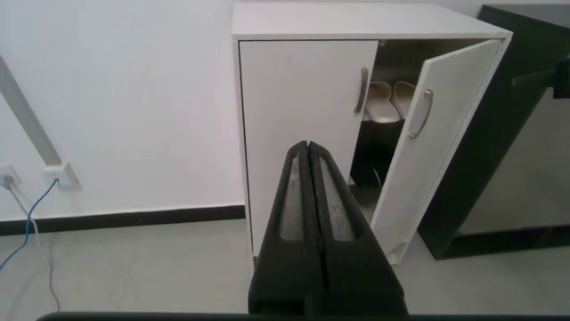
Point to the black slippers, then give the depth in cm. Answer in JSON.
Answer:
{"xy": [369, 160], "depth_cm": 81.1}

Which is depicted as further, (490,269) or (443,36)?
(490,269)

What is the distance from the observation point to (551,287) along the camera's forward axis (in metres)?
0.940

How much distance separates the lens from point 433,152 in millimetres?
608

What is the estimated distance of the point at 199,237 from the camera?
3.298 feet

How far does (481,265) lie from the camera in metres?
0.977

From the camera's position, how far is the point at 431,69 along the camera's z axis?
1.405 ft

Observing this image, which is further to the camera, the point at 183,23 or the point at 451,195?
the point at 451,195

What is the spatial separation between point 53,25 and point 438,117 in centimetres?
80.8

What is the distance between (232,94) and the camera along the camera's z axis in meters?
0.768

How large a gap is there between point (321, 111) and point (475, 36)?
0.926ft

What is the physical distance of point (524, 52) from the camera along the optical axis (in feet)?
2.022

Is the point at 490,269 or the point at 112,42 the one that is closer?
the point at 112,42

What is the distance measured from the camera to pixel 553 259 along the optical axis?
1012 millimetres

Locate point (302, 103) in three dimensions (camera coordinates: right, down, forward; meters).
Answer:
(0.033, -0.108, 0.519)

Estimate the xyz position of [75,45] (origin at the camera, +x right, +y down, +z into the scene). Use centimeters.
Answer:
(-46.7, -26.9, 65.4)

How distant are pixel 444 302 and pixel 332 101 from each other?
2.461ft

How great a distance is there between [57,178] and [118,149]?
0.204m
